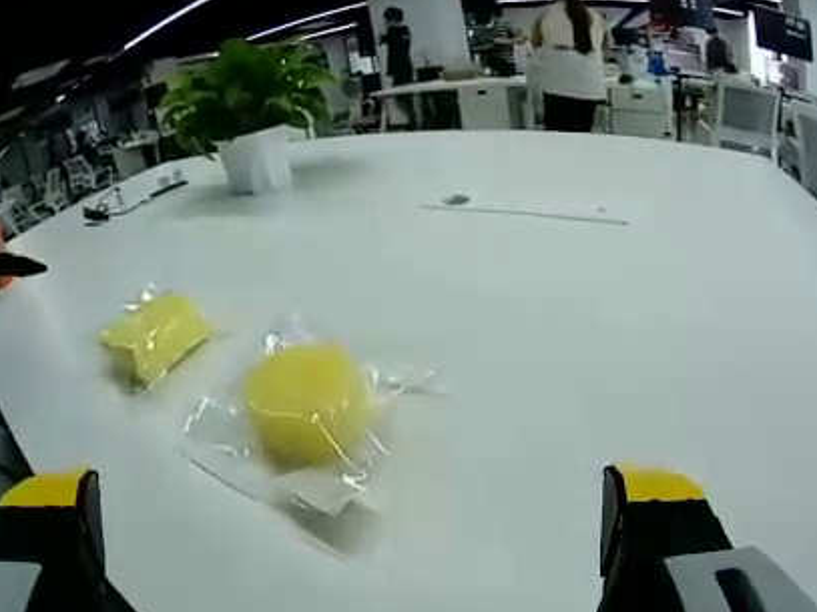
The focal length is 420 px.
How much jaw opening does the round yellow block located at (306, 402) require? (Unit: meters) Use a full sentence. To fit around the round yellow block located at (306, 402), the fingers should spread 0.079 m.
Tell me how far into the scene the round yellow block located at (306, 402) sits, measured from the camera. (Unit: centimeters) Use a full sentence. In this image, the depth of the round yellow block located at (306, 402) is roughly 24.3 cm.
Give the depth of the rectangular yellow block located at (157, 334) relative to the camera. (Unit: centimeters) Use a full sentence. From the viewpoint of this photo, the rectangular yellow block located at (157, 334) is 35.4 cm away.
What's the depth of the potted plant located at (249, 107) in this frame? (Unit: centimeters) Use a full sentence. From where the picture was taken, the potted plant located at (249, 107) is about 76.2 cm away.
